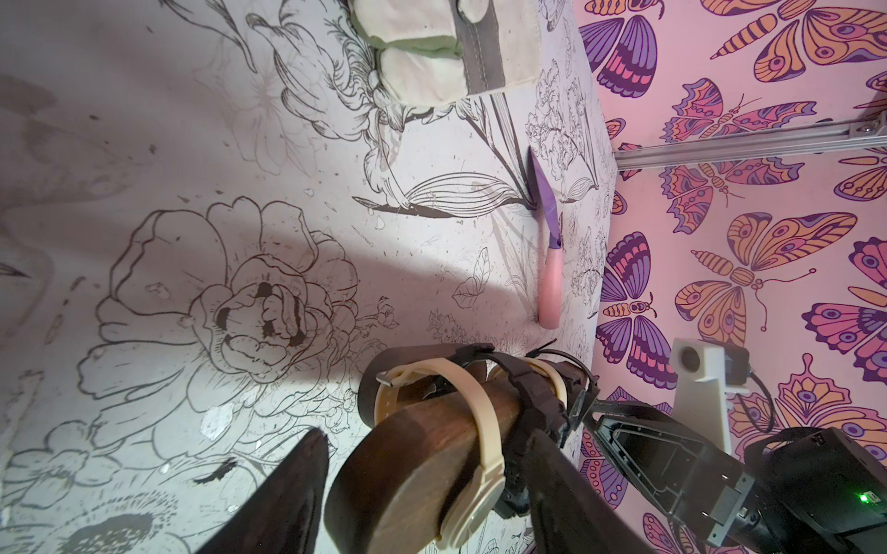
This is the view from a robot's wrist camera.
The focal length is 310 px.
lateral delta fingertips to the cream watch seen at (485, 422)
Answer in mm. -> About 19 millimetres right.
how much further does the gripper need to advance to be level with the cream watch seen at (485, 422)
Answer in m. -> 0.009 metres along the approach axis.
